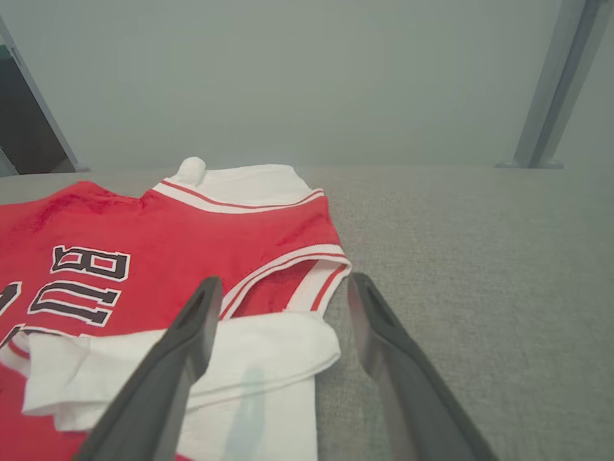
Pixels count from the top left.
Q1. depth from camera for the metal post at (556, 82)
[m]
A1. about 0.51m

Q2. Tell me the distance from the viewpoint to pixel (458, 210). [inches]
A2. about 10in

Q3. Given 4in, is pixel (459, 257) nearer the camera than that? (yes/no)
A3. no

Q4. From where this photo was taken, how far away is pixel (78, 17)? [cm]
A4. about 52cm

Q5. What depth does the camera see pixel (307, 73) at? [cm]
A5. about 56cm

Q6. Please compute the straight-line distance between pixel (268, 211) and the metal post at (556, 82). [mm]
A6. about 525mm

